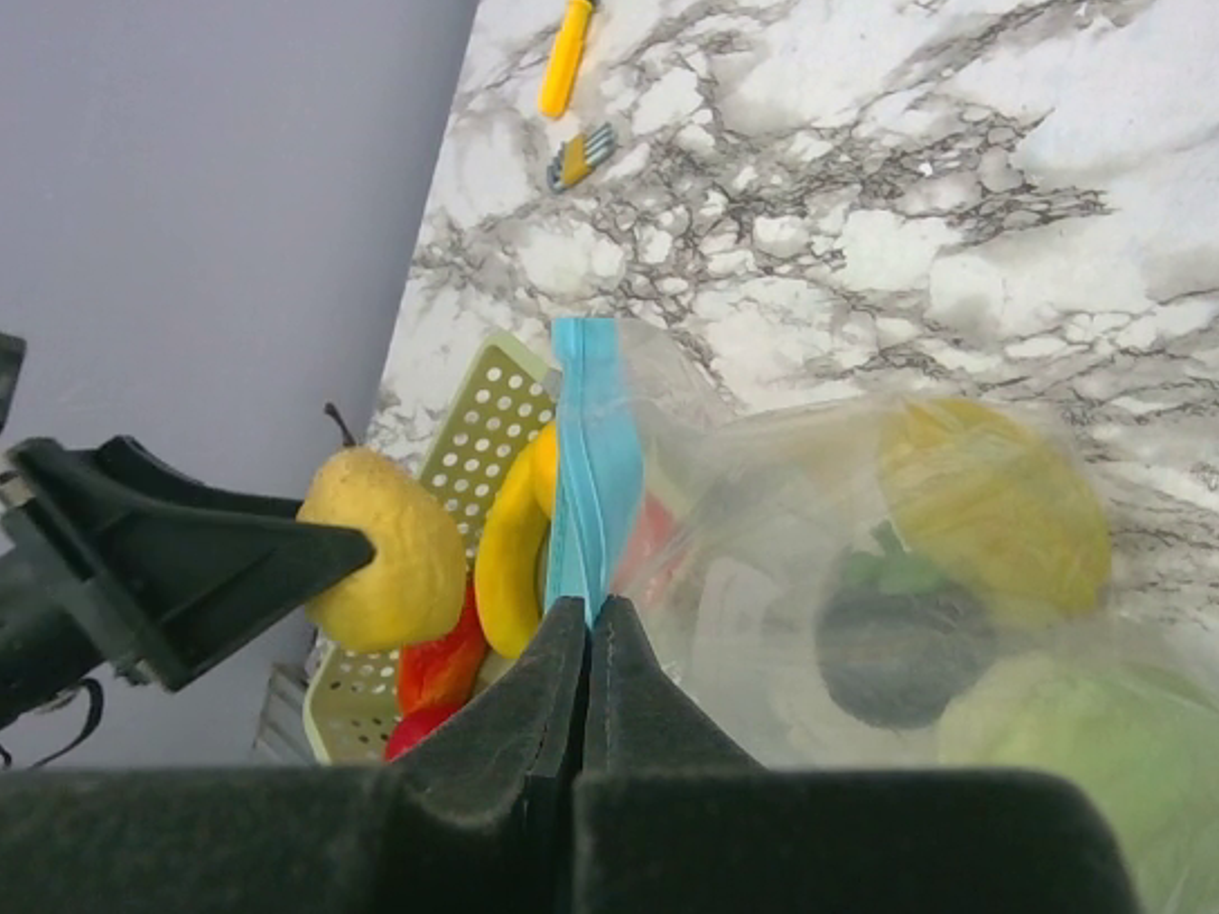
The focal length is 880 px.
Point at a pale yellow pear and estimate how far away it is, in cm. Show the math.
Pixel: (399, 599)
Endpoints: (376, 451), (390, 648)
Size in pixels = √((390 - 376)² + (648 - 451)²) = 197 px
Actual size ≈ 8.1 cm
Depth = focal length · actual size / size in pixels = 880 · 8.1 / 197 = 36.2 cm
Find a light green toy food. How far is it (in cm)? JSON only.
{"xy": [1193, 798], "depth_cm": 24.2}
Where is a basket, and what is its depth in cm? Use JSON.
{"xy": [500, 408], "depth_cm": 52.4}
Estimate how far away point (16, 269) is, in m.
0.60
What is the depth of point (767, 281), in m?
0.47
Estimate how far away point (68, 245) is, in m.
0.62
